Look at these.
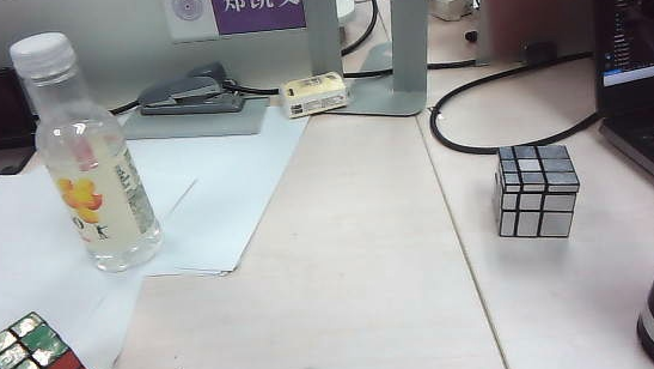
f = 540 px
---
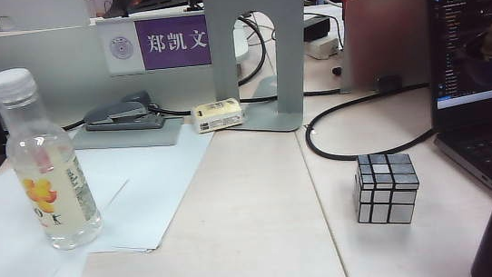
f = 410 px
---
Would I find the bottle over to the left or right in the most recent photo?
left

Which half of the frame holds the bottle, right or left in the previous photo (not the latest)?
left

